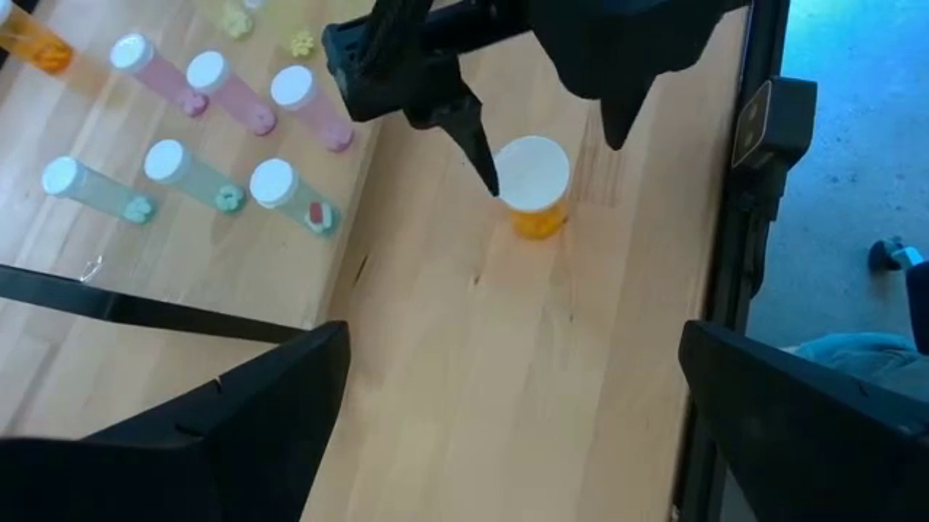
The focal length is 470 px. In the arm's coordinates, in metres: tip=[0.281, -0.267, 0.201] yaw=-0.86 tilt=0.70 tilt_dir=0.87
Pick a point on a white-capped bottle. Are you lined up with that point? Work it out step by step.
White-capped bottle: at (73, 181)
Where the gripper would land, going straight down: (529, 400)
Gap right in the picture ≈ -0.274 m
Gap up in the picture ≈ 0.129 m
Picture right, in the arm's axes = (cos(yaw), sin(yaw)) = (cos(-0.86), sin(-0.86)) = (0.652, -0.758)
Picture up, in the arm's axes = (-sin(yaw), cos(yaw)) = (0.758, 0.652)
Move = gap right * picture right + gap up * picture up = -0.274 * (0.652, -0.758) + 0.129 * (0.758, 0.652) = (-0.081, 0.292) m
Target = tip + move = (0.281, -0.267) + (-0.081, 0.292) = (0.200, 0.025) m
Length of the move = sqrt((-0.081)^2 + 0.292^2) = 0.303 m
Lined up (within 0.02 m)? 0.303 >= 0.02, so no
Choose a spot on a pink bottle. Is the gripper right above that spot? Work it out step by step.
Pink bottle: at (214, 80)
Where the gripper would land, going straight down: (529, 400)
Gap right in the picture ≈ -0.183 m
Gap up in the picture ≈ 0.188 m
Picture right, in the arm's axes = (cos(yaw), sin(yaw)) = (cos(-0.86), sin(-0.86)) = (0.652, -0.758)
Picture up, in the arm's axes = (-sin(yaw), cos(yaw)) = (0.758, 0.652)
Move = gap right * picture right + gap up * picture up = -0.183 * (0.652, -0.758) + 0.188 * (0.758, 0.652) = (0.023, 0.261) m
Target = tip + move = (0.281, -0.267) + (0.023, 0.261) = (0.304, -0.006) m
Length of the move = sqrt(0.023^2 + 0.261^2) = 0.262 m
Lined up (within 0.02 m)? 0.262 >= 0.02, so no
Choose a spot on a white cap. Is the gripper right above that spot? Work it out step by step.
White cap: at (533, 166)
Where the gripper would land, going straight down: (529, 400)
Gap right in the picture ≈ 0.010 m
Gap up in the picture ≈ 0.127 m
Picture right, in the arm's axes = (cos(yaw), sin(yaw)) = (cos(-0.86), sin(-0.86)) = (0.652, -0.758)
Picture up, in the arm's axes = (-sin(yaw), cos(yaw)) = (0.758, 0.652)
Move = gap right * picture right + gap up * picture up = 0.010 * (0.652, -0.758) + 0.127 * (0.758, 0.652) = (0.103, 0.075) m
Target = tip + move = (0.281, -0.267) + (0.103, 0.075) = (0.384, -0.192) m
Length of the move = sqrt(0.103^2 + 0.075^2) = 0.127 m
Lined up (within 0.02 m)? 0.127 >= 0.02, so no
